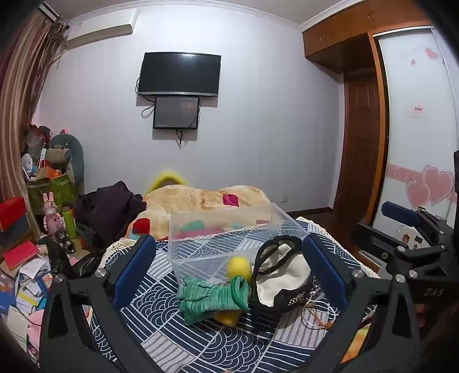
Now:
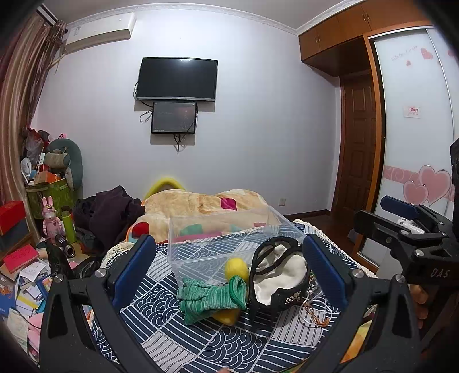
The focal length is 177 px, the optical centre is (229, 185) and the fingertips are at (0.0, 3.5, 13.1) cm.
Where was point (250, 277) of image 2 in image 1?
[252, 276]
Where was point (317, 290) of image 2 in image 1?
[320, 291]
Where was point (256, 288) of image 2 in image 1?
[259, 289]
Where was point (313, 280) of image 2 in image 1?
[316, 280]
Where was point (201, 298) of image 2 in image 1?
[202, 299]
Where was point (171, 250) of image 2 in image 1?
[171, 248]
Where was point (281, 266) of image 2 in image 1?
[285, 266]
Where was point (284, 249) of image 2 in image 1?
[288, 248]
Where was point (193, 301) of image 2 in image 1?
[193, 302]
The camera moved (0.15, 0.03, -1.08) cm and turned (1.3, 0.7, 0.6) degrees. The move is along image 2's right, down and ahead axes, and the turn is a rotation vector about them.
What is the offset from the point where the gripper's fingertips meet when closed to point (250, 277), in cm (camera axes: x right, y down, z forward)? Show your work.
In image 1: (252, 276)
Lens distortion: too large to triangulate
Depth by eye ≈ 24.1 cm
Right of the camera ≈ 3.1 cm
Down from the camera ≈ 13.8 cm
Offset = (right, down, depth) - fingertips = (3.1, 13.8, 24.1) - (0.0, 3.5, 13.1) = (3.1, 10.3, 11.0) cm
Between the fingers? no
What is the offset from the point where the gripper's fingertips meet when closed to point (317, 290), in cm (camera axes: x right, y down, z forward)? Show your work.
In image 1: (320, 291)
Lens distortion: too large to triangulate
Depth by eye ≈ 23.1 cm
Right of the camera ≈ 14.7 cm
Down from the camera ≈ 17.6 cm
Offset = (right, down, depth) - fingertips = (14.7, 17.6, 23.1) - (0.0, 3.5, 13.1) = (14.7, 14.1, 10.0) cm
Between the fingers? no
